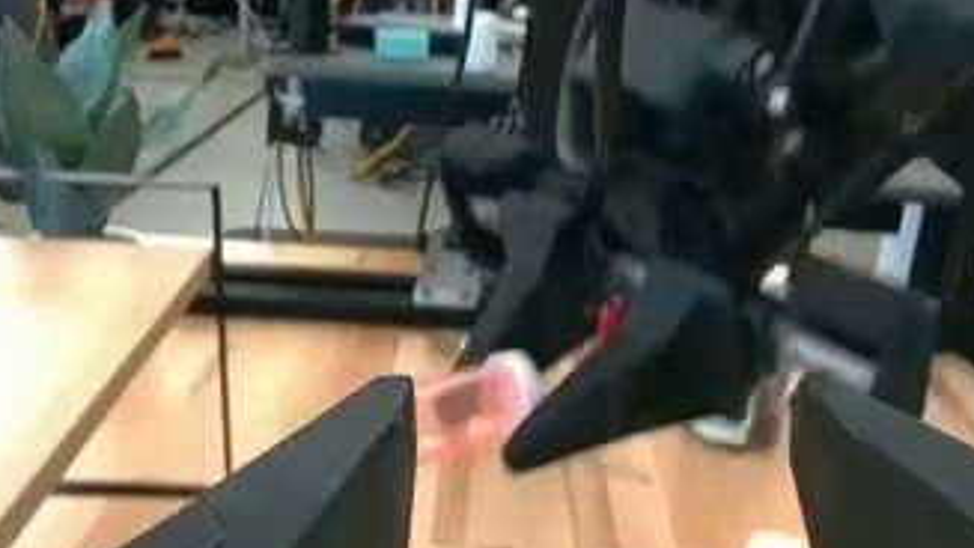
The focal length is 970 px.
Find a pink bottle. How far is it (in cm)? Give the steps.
Pixel: (469, 406)
Endpoints: (464, 373), (493, 448)
Size in the image = sqrt((493 - 464)^2 + (448 - 373)^2) = 80 px
True size ≈ 2.1 cm
Distance = focal length * true size / size in the image = 970 * 2.1 / 80 = 25.5 cm
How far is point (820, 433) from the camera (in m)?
0.10
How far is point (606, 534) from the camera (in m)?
0.51
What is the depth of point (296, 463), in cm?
8.2
